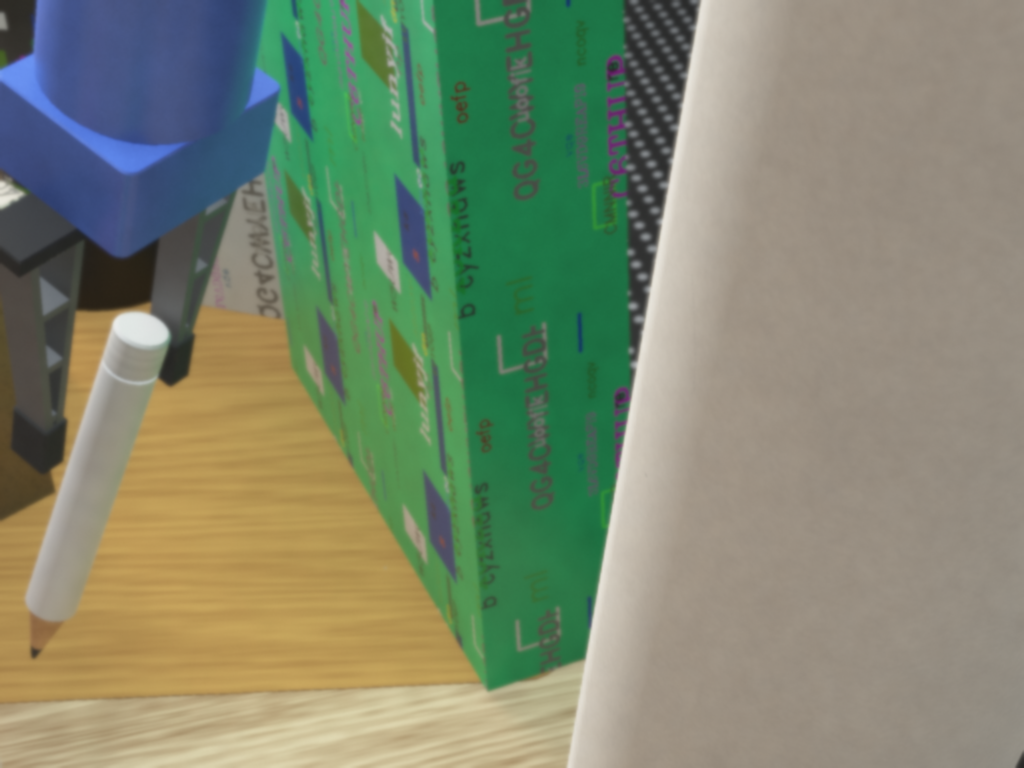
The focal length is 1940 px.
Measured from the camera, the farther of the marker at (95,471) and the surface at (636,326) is the surface at (636,326).
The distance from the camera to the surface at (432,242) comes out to 23.0 inches.
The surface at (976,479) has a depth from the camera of 6.6 inches.
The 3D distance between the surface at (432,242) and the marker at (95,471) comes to 5.3 inches.
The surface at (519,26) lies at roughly 21.1 inches from the camera.
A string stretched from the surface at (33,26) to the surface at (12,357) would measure 11.4 inches.
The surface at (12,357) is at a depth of 21.8 inches.
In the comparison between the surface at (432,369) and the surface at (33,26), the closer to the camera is the surface at (432,369).
